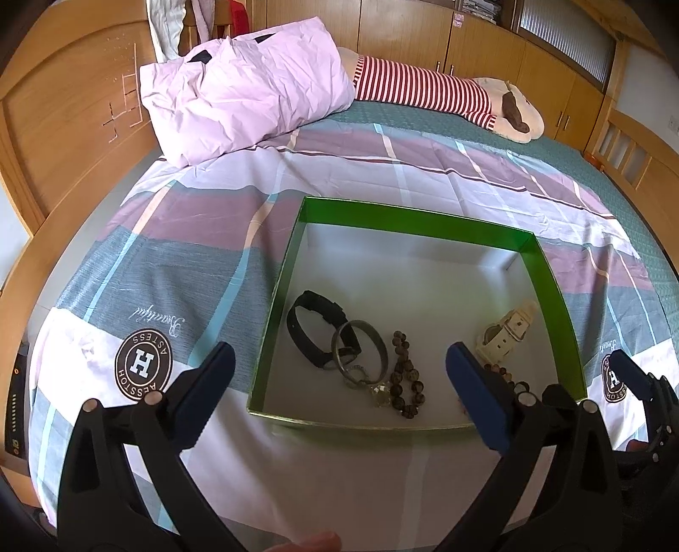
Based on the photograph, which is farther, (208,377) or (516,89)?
(516,89)

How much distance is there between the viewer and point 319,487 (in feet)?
0.511

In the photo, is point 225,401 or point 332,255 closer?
point 225,401

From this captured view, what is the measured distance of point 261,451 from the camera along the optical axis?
17.2 centimetres

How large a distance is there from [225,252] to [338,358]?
20.0 cm

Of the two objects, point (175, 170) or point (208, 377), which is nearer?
point (208, 377)

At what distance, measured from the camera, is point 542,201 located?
0.453m

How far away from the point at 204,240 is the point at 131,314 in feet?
0.460

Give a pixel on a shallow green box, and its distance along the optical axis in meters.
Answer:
(408, 218), 0.267 meters

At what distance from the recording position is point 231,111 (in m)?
0.431

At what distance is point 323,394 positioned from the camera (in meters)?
0.209

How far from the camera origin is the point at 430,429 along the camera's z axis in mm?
132

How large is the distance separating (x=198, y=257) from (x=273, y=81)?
1.445 feet

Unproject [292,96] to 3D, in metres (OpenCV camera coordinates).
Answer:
(-0.106, -0.389, 0.486)

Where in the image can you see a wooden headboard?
(64,140)

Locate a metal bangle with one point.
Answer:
(360, 350)

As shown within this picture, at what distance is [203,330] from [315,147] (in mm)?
415

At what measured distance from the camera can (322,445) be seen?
0.180 m

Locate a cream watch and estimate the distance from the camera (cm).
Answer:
(509, 333), 19.3 cm

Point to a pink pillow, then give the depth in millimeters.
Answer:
(242,89), 419 millimeters

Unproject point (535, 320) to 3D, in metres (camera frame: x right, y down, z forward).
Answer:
(0.227, 0.058, 0.236)

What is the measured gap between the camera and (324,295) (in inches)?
10.77

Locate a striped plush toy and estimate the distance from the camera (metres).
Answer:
(445,98), 0.738 metres
